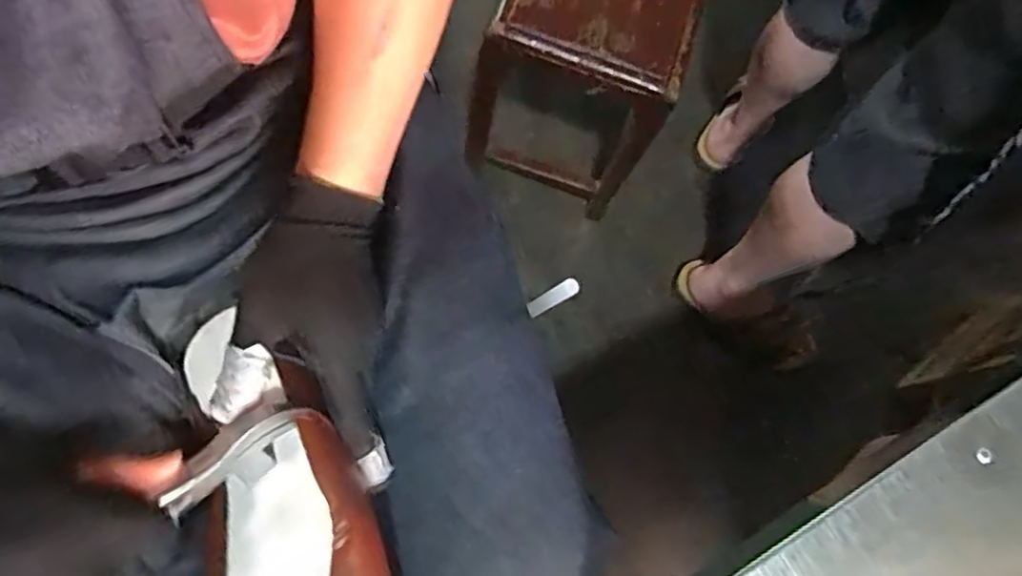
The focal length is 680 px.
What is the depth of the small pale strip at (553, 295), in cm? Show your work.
Endpoints: (528, 312), (579, 282)
True size ≈ 4.0 cm
Size in the image = √((579 − 528)² + (312 − 282)²) = 59 px
Depth = focal length × true size / size in the image = 680 × 4.0 / 59 = 46.1 cm
